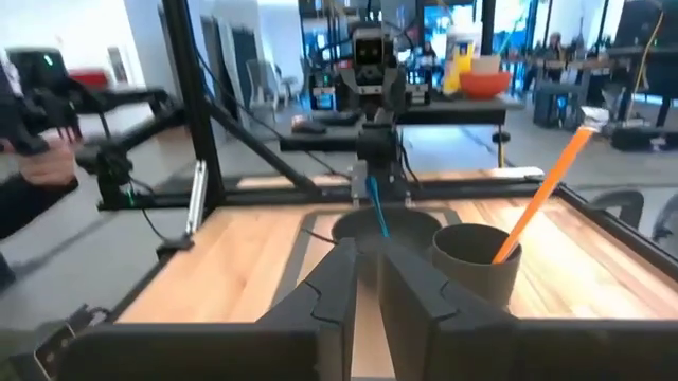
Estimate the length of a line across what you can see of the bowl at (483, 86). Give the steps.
True span: about 13.2 cm
Edges: (461, 85), (509, 85)
Apparent span = 509 - 461 = 48 px
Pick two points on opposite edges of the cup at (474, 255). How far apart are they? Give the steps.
True span: about 7.8 cm
Edges: (435, 236), (515, 276)
Apparent span = sqrt((515 - 435)^2 + (276 - 236)^2) = 89 px
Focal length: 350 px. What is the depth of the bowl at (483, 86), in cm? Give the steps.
Distance from the camera = focal length * true span / apparent span = 350 * 13.2 / 48 = 96.2 cm
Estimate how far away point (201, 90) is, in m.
0.67
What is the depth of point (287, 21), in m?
4.48
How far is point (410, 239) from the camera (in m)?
0.52
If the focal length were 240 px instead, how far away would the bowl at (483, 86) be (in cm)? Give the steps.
Distance from the camera = focal length * true span / apparent span = 240 * 13.2 / 48 = 66.0 cm
